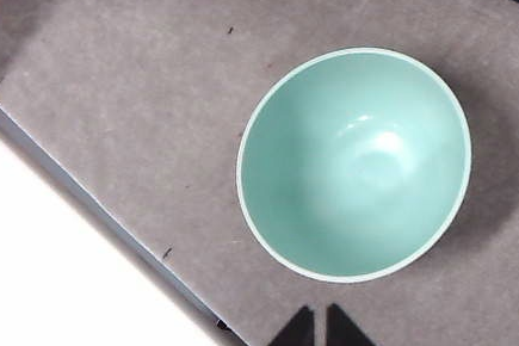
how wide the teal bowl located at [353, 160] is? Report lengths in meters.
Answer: That'd be about 0.124 meters.
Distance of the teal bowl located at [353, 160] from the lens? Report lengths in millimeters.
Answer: Approximately 325 millimeters.
